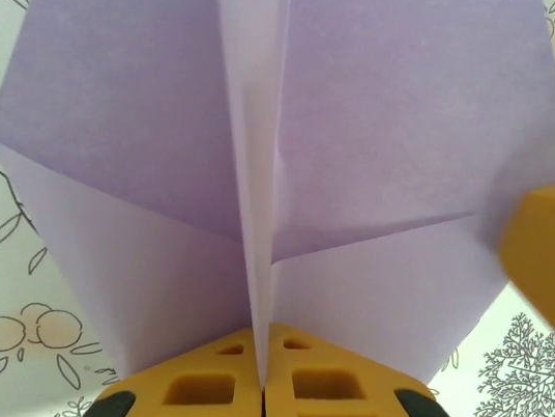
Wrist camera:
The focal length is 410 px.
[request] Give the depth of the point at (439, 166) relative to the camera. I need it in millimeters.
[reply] 87
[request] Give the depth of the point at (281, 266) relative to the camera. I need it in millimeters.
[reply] 89
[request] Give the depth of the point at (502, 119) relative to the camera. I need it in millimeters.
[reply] 88
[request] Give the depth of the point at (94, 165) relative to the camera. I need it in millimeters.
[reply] 81
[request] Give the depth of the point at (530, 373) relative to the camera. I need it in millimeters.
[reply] 146
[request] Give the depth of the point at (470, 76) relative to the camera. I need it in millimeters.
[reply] 85
